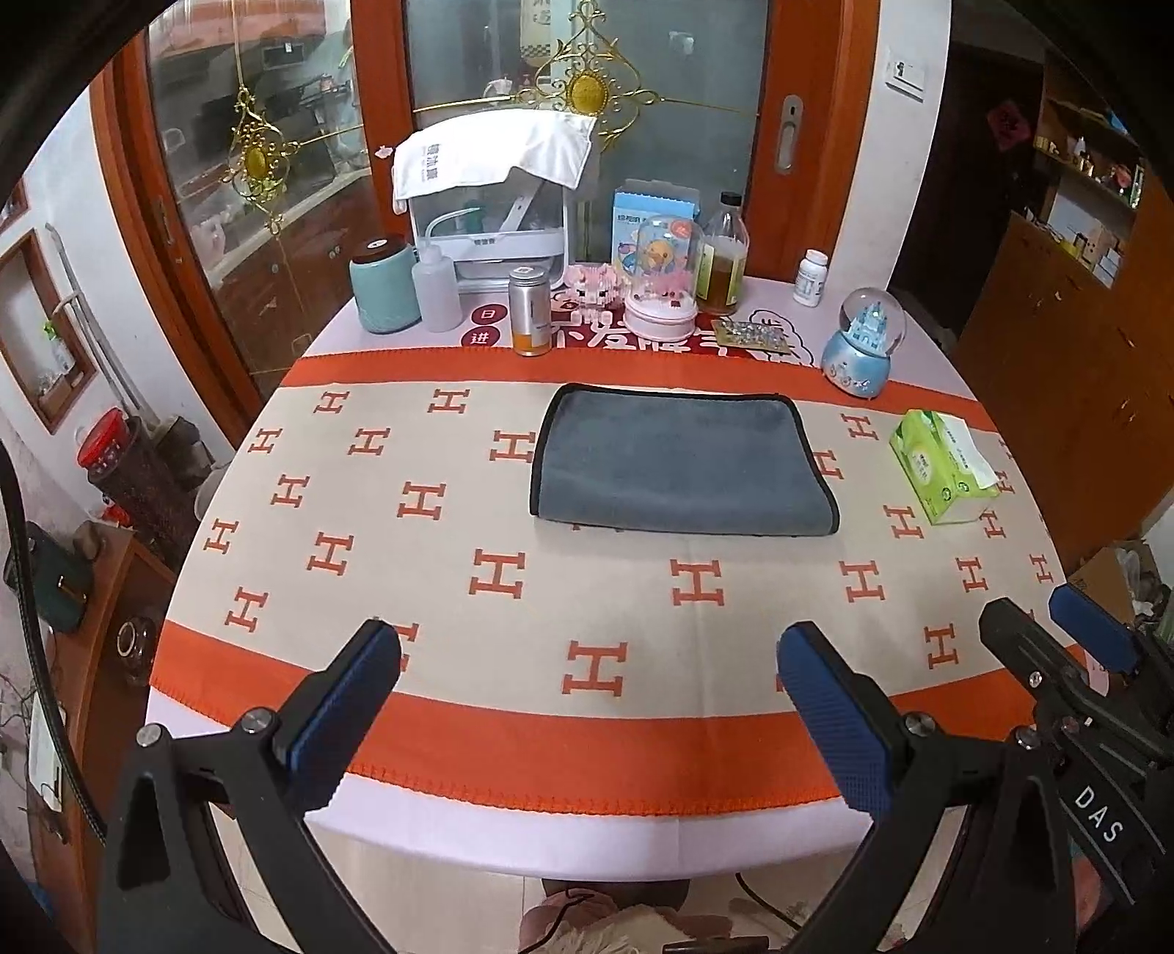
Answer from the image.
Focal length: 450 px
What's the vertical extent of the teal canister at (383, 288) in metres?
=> 0.134
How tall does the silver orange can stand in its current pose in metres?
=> 0.111
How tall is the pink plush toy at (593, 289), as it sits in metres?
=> 0.074
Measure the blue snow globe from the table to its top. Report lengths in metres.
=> 0.132
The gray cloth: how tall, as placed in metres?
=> 0.031
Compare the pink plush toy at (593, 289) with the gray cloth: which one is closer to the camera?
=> gray cloth
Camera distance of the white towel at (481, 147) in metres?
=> 0.477
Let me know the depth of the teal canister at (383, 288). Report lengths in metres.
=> 0.557
